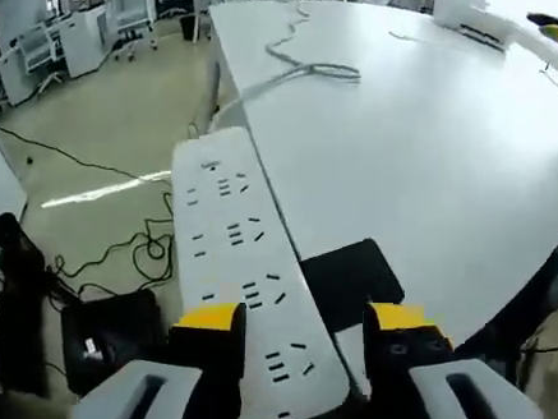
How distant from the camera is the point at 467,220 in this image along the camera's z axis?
0.611ft

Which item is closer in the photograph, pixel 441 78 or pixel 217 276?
pixel 217 276

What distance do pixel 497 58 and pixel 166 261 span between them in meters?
1.487

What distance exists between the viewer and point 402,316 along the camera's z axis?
0.295 feet

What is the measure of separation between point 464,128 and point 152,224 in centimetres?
114.7

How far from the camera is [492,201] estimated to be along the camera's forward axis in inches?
7.78

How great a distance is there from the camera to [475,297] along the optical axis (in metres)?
0.145

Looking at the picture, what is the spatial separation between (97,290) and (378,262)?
3.665 ft

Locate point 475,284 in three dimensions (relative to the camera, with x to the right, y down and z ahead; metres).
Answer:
(0.139, 0.059, 0.151)

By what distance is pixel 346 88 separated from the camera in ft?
1.055

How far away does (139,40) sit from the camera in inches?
115.12

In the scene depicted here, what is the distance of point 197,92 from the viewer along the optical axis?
1.851 metres

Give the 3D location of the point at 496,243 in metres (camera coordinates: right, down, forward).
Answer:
(0.179, 0.034, 0.169)

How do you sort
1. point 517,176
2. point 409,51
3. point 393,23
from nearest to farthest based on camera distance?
point 517,176, point 409,51, point 393,23

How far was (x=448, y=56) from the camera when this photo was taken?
0.495 m

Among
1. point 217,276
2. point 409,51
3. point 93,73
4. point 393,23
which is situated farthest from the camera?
point 93,73

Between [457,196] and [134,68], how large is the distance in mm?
3061

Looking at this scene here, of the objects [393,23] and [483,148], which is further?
[393,23]

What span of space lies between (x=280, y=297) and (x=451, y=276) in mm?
120

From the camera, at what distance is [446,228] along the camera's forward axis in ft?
0.600

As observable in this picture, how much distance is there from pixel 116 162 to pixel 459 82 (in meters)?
1.605

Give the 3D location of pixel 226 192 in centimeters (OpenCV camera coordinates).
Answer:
(-3.8, -1.2, 19.0)

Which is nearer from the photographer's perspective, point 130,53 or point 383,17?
point 383,17
